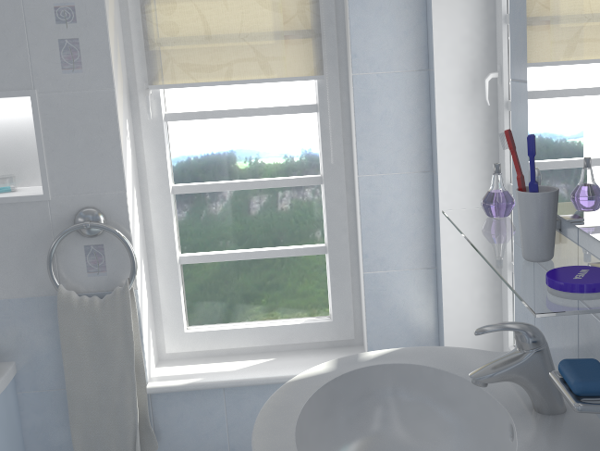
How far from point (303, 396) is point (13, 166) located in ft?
6.15

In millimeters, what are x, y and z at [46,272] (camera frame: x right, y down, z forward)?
(-837, 156, 2783)

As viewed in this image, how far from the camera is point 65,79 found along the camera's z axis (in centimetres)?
265

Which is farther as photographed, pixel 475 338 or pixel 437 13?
pixel 475 338

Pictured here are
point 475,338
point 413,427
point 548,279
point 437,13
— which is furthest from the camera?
point 475,338

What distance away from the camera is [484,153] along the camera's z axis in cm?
260

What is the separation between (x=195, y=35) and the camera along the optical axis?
2.79 m

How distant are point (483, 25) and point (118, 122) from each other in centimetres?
120

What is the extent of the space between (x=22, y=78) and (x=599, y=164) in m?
2.04

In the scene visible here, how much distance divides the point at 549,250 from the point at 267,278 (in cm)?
196

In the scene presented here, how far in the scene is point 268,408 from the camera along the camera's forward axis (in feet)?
4.42

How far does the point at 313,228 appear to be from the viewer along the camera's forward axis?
2.96 meters

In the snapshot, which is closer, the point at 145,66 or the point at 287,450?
the point at 287,450

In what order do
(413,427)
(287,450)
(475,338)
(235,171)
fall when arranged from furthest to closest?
(235,171) → (475,338) → (413,427) → (287,450)

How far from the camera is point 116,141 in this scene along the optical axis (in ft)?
8.84

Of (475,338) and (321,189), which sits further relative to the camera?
(321,189)

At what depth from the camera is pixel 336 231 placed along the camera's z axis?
9.66 feet

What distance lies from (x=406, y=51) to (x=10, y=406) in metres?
1.75

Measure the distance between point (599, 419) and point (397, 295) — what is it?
1.60 m

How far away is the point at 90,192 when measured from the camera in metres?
2.73

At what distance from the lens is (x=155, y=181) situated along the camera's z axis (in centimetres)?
291

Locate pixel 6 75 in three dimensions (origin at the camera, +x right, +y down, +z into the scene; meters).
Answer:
(-0.92, -0.47, 2.65)

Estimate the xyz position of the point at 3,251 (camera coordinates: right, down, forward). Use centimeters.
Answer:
(-97, 8, 277)
